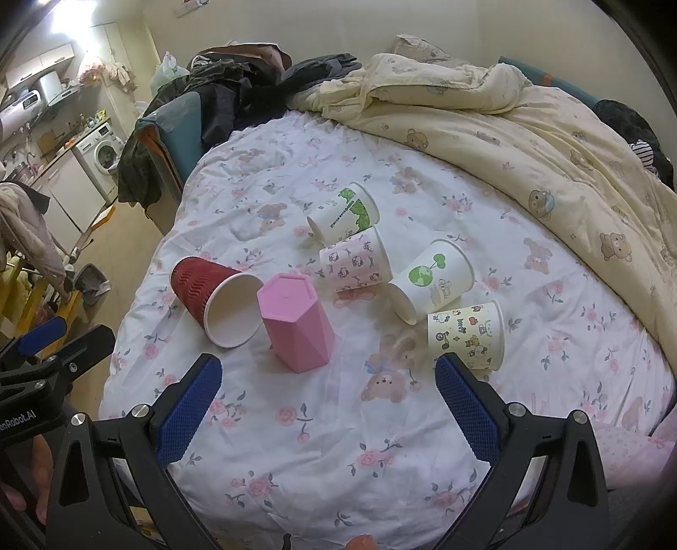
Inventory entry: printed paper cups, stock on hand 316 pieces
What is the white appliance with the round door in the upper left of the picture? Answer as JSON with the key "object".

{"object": "washing machine"}

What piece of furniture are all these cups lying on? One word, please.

Bed

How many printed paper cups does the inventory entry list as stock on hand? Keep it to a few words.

316 pieces

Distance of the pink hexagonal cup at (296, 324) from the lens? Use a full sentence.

From where the picture was taken, the pink hexagonal cup at (296, 324) is about 7.8 inches away.

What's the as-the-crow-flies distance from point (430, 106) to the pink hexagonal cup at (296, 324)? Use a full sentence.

The direct distance between point (430, 106) and the pink hexagonal cup at (296, 324) works out to 22.0 inches.

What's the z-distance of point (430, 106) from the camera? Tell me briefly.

The range from the camera to point (430, 106) is 18.0 inches.

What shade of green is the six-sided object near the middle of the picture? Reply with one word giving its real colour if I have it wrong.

Pink

